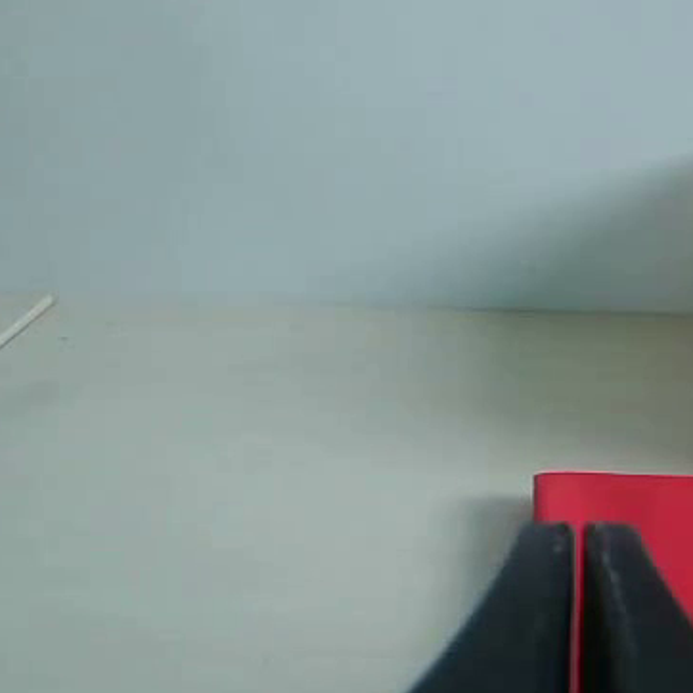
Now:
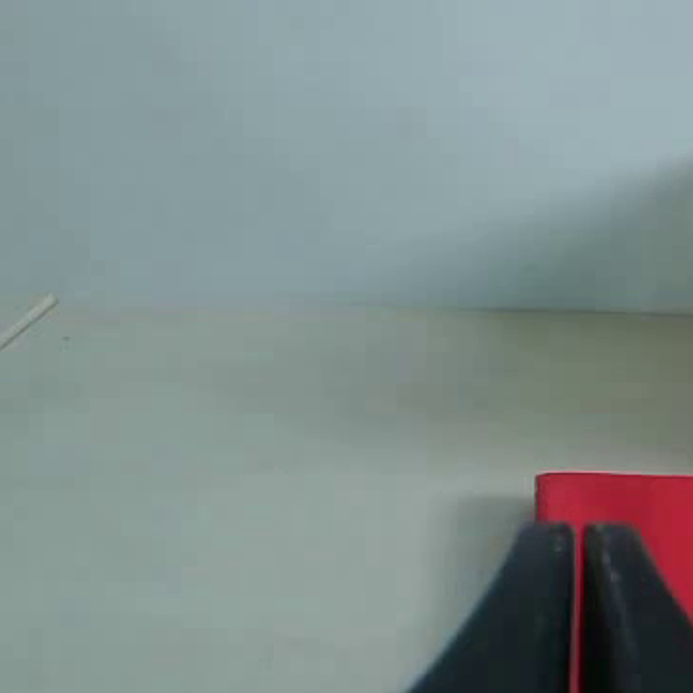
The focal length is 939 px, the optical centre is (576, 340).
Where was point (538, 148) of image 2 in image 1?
[538, 148]
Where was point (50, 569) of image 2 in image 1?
[48, 569]
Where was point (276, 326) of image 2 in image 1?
[275, 326]
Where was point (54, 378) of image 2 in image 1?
[53, 377]
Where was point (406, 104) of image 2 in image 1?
[405, 104]
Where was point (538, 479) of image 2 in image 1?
[537, 479]
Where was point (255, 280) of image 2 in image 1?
[254, 280]
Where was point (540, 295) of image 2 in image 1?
[540, 295]
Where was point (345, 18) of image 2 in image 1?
[344, 17]
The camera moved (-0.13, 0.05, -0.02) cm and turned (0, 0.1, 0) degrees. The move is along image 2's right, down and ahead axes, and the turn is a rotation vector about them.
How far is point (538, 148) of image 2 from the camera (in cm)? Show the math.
Same point in image 1: (538, 148)
Lens distortion: small
With the camera's turn undone = (538, 148) rotated by (0, -0.1, 0) degrees = (536, 148)
Shift in x = 536 − 538 = -2 px, too small to triangulate
Depth ≈ 65.5 cm
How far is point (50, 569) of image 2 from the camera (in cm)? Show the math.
Same point in image 1: (48, 569)
Lens distortion: too large to triangulate
Depth ≈ 43.7 cm
